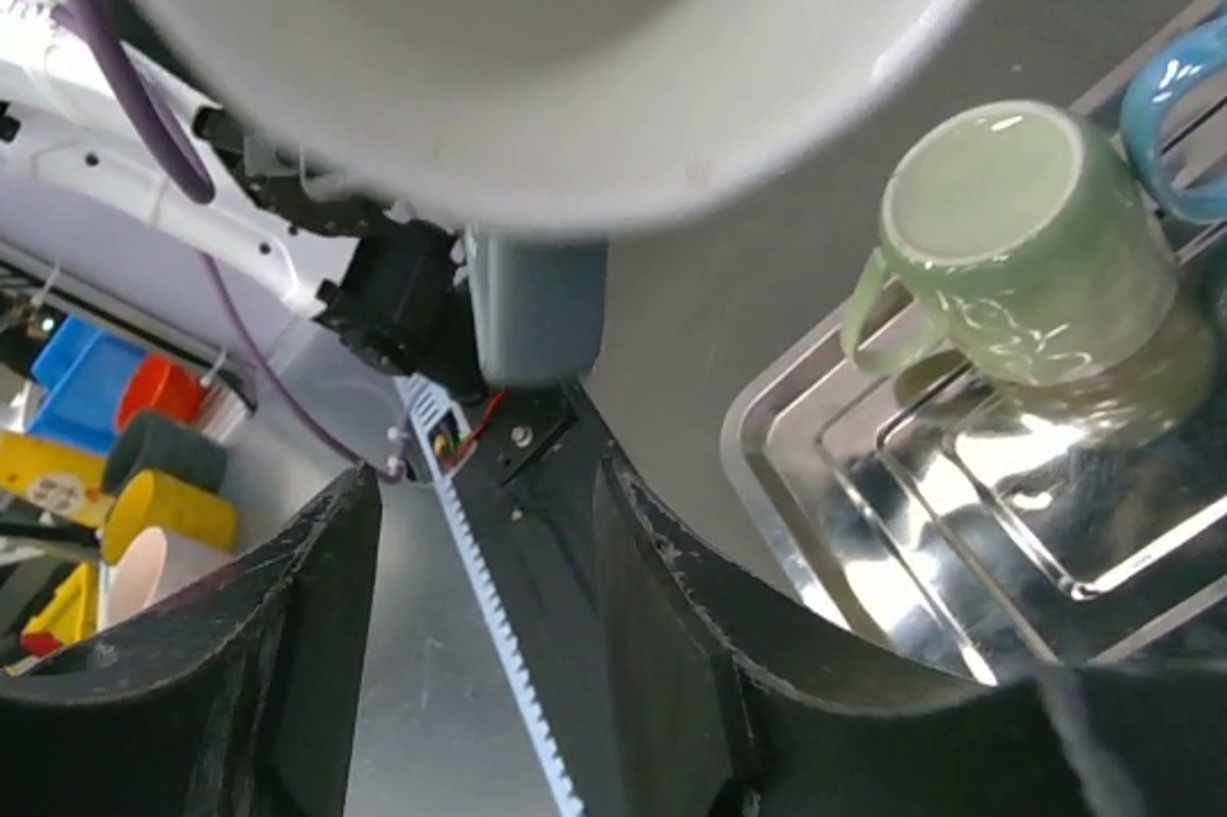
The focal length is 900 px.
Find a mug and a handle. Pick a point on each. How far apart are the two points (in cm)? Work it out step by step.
Mug: at (1022, 236), depth ~ 30.6 cm
Handle: at (1209, 49), depth ~ 28.1 cm
Gap in the image plane ~ 7.2 cm
Depth gap = 30.6 - 28.1 = 2.5 cm
Straight-line distance = sqrt(gap in the image plane**2 + depth gap**2) = sqrt(7.2**2 + 2.5**2) = 7.6 cm
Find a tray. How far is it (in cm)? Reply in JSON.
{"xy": [985, 529], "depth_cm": 36.1}
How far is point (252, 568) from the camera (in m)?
0.099
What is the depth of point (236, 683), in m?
0.069
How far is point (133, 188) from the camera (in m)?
0.490
